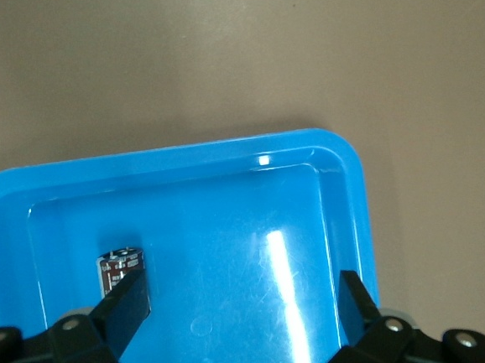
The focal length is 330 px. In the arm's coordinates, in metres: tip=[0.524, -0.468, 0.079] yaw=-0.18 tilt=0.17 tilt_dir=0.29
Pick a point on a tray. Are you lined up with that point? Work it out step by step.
Tray: at (247, 225)
Where the gripper would land: (233, 246)
Error right in the picture ≈ 0.011 m
Error up in the picture ≈ 0.015 m
Picture right, in the arm's axes = (cos(yaw), sin(yaw)) = (cos(-0.18), sin(-0.18)) = (0.984, -0.179)
Picture up, in the arm's axes = (-sin(yaw), cos(yaw)) = (0.179, 0.984)
Move = error right × picture right + error up × picture up = 0.011 × (0.984, -0.179) + 0.015 × (0.179, 0.984) = (0.014, 0.013) m
New position = tip + move = (0.524, -0.468) + (0.014, 0.013) = (0.538, -0.455) m
Distance to move = √(0.014² + 0.013²) = 0.019 m
Lined up (within 0.02 m)? 0.019 < 0.02, so yes
